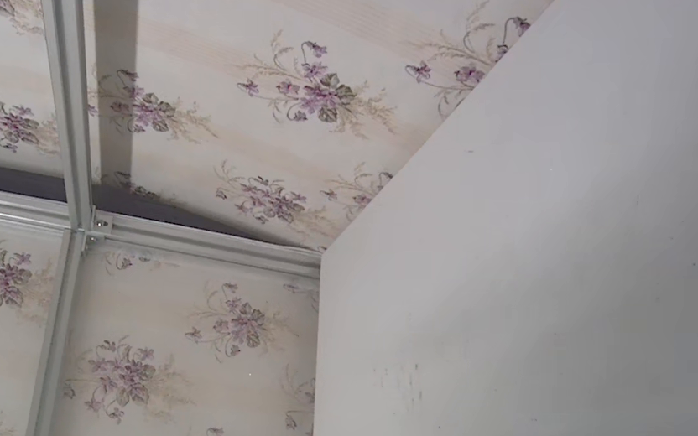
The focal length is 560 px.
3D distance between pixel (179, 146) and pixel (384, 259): 12.3 inches.
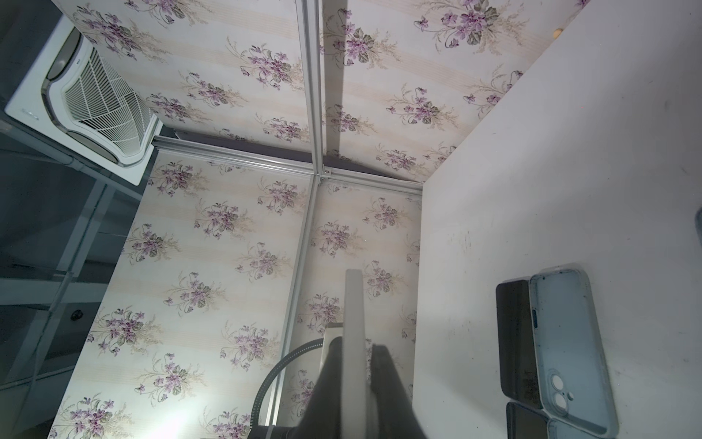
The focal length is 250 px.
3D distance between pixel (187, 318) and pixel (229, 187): 16.1 inches.
